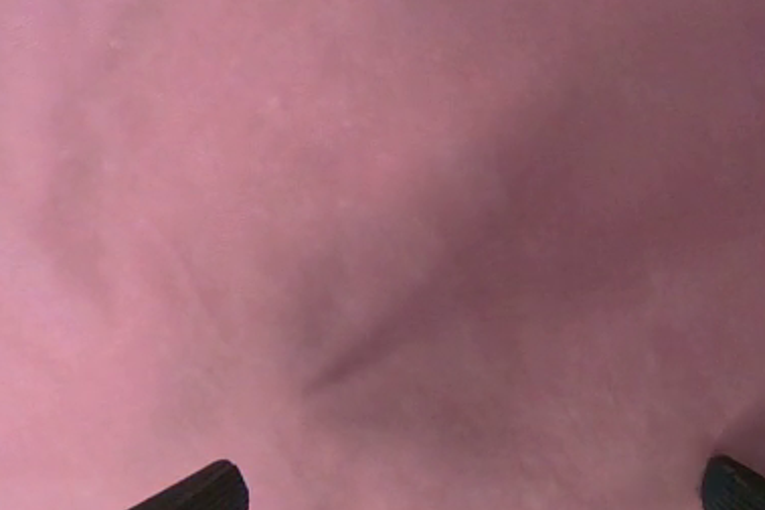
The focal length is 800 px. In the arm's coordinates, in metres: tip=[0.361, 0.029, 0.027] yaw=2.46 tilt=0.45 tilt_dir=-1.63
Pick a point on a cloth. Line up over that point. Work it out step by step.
Cloth: pixel (466, 207)
Where the gripper would land: (490, 437)
Offset right in the picture ≈ -0.003 m
Offset up in the picture ≈ 0.048 m
Picture right, in the arm's axes = (cos(yaw), sin(yaw)) = (cos(2.46), sin(2.46)) = (-0.777, 0.630)
Picture up, in the arm's axes = (-sin(yaw), cos(yaw)) = (-0.630, -0.777)
Move = offset right × picture right + offset up × picture up = -0.003 × (-0.777, 0.630) + 0.048 × (-0.630, -0.777) = (-0.028, -0.039) m
New position = tip + move = (0.361, 0.029) + (-0.028, -0.039) = (0.333, -0.010) m
Length of the move = √((-0.028)² + (-0.039)²) = 0.048 m
Lined up already (within 0.02 m)? 0.048 ≥ 0.02, so no
